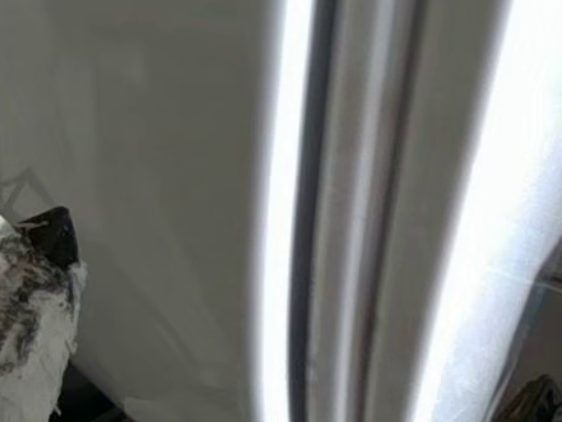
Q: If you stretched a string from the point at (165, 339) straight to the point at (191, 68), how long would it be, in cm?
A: Looks like 9.0 centimetres.
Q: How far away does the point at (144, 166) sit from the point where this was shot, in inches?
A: Depth: 8.1 inches.
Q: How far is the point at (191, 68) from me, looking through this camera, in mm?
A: The point at (191, 68) sits about 180 millimetres away.
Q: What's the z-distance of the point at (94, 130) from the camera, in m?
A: About 0.212 metres from the camera.
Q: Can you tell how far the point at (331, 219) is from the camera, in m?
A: That's 0.182 metres.
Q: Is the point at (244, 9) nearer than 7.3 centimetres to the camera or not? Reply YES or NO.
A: NO
